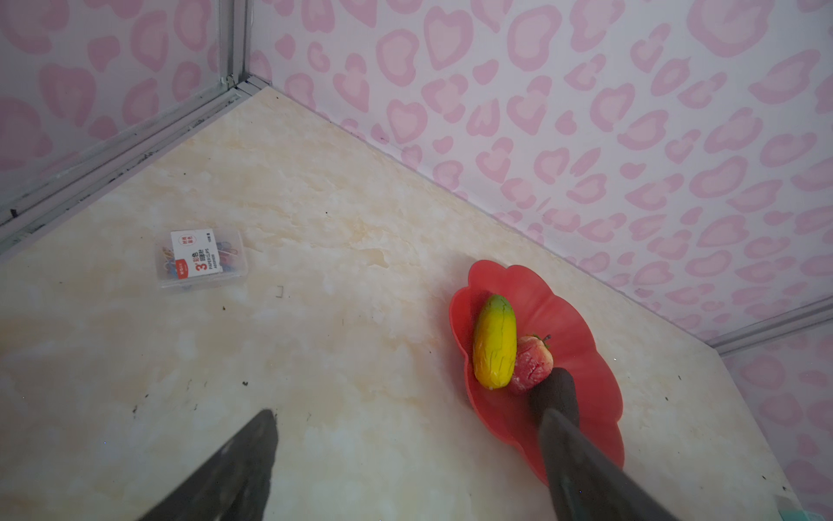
width across the mango near <496, 330>:
4.9 cm
the mango near <496, 330> size along longest axis:
10.9 cm
the mango near <496, 330> vs the fruit bowl closest:
the mango
